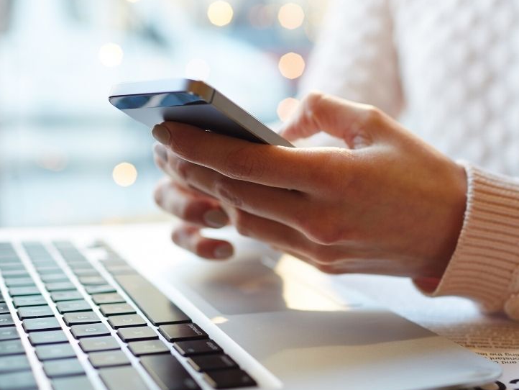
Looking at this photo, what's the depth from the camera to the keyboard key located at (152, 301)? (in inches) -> 17.8 inches, roughly.
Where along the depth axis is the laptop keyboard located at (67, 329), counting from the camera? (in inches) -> Roughly 15.8 inches.
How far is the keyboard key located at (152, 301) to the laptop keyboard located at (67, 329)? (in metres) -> That's roughly 0.057 metres.
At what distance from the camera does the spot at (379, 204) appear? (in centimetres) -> I'd estimate 43.8 centimetres.
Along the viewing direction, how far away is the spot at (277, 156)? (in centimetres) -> 41.4 centimetres from the camera.
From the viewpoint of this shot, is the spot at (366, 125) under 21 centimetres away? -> Nope
